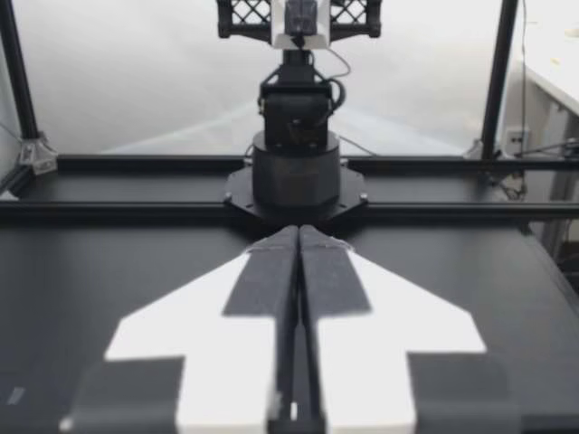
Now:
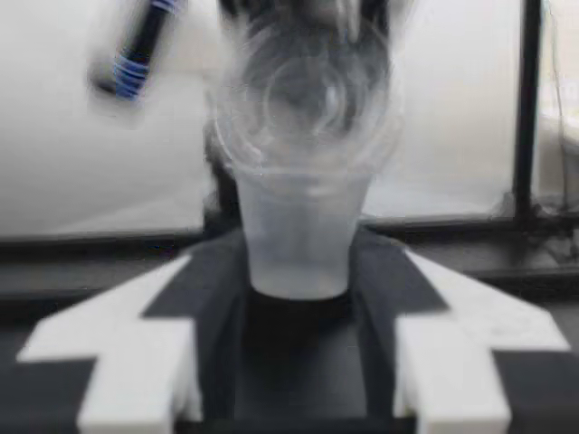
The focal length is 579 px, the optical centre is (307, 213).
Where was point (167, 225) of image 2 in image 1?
[204, 148]
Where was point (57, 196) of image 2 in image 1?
[115, 120]
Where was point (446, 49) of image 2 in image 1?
[441, 21]
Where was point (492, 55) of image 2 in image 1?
[477, 28]
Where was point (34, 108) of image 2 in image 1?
[100, 47]
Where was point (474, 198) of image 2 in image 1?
[452, 140]
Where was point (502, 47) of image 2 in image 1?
[485, 22]
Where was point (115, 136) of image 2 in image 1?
[165, 74]
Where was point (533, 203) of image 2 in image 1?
[496, 150]
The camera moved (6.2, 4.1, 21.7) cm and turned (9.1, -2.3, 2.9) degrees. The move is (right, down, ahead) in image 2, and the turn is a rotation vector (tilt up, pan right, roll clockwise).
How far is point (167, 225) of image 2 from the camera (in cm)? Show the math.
In image 1: (204, 148)
Lens distortion: small
With the camera's turn undone = (204, 148) rotated by (-9.1, 2.3, -2.9) degrees = (227, 245)
Parallax in x = 227 − 167 = 60 px
Pixels from centre = 227 − 307 = -80 px
Depth = (focal length × move right − pixels from centre × move ahead) / parallax = (579 × 6.2 − (-80) × 21.7) / 60 = (3589.8 − (-1736)) / 60 = 5325.8 / 60 = 88.8 cm
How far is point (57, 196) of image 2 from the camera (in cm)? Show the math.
In image 1: (115, 120)
Lens distortion: small
With the camera's turn undone = (115, 120) rotated by (-9.1, 2.3, -2.9) degrees = (140, 222)
Parallax in x = 140 − 57 = 83 px
Pixels from centre = 140 − 307 = -167 px
Depth = (focal length × move right − pixels from centre × move ahead) / parallax = (579 × 6.2 − (-167) × 21.7) / 83 = (3589.8 − (-3623.9)) / 83 = 7213.7 / 83 = 86.9 cm
